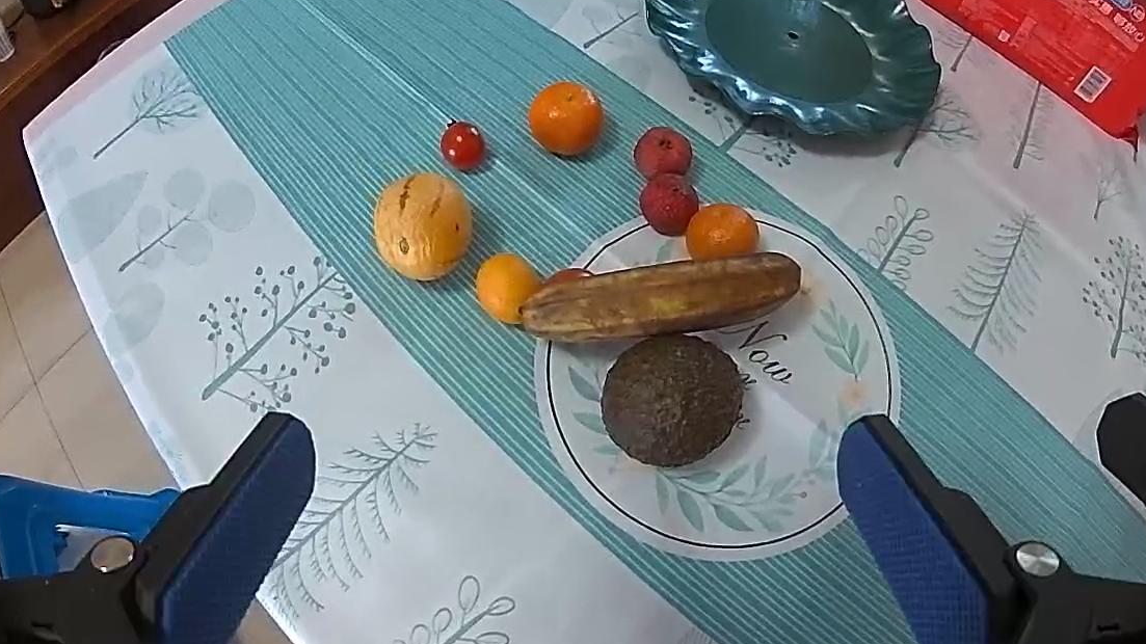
[INFO] far object the yellow round fruit seen at [425, 223] vs the larger orange seen at [563, 115]: larger orange
[INFO] the brown banana tip-to-tip length (millimetres): 137
[INFO] the blue stool distance from viewpoint (millimetres): 599
[INFO] shallower of the brown banana and the cherry tomato seen at [465, 149]: brown banana
[INFO] the larger orange seen at [563, 115] physical width (millimetres): 45
[INFO] d(the larger orange seen at [563, 115], the blue stool seen at [73, 518]) (millimetres): 824
[INFO] the yellow round fruit seen at [425, 223] grasp width (millimetres): 50
